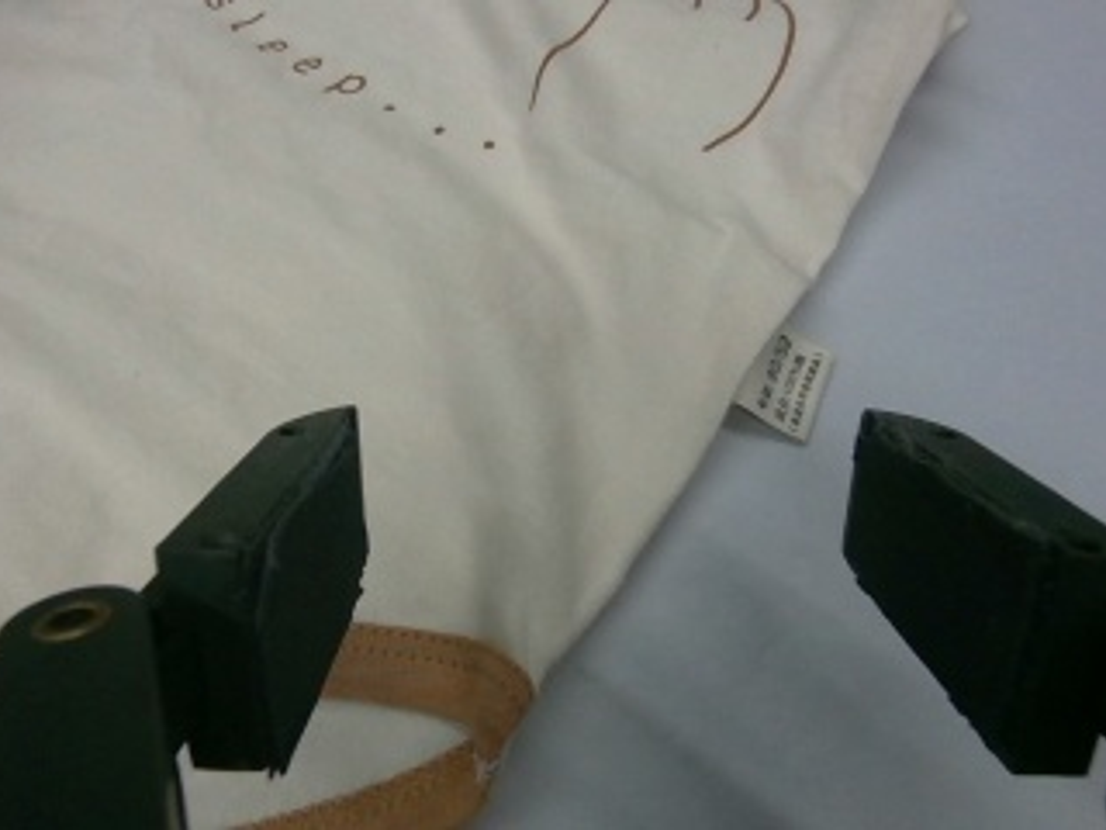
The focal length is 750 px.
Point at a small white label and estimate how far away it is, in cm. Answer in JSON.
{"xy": [786, 389], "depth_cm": 13.7}
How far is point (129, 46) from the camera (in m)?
0.203
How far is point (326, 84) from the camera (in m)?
0.186
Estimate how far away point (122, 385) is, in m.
0.150
